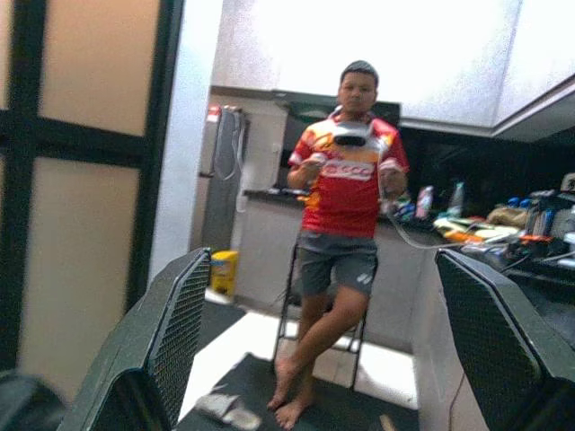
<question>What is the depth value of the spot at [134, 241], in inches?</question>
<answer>39.2 inches.</answer>
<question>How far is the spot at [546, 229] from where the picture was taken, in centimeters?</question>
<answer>Close to 119.2 centimeters.</answer>
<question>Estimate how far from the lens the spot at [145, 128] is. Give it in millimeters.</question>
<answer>It's roughly 935 millimeters from the lens.</answer>
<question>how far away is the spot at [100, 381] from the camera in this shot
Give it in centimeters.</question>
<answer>Estimated at 6.6 centimeters.</answer>
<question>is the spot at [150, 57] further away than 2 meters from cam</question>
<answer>nope</answer>
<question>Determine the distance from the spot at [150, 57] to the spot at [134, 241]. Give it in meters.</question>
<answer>It's about 0.480 meters.</answer>
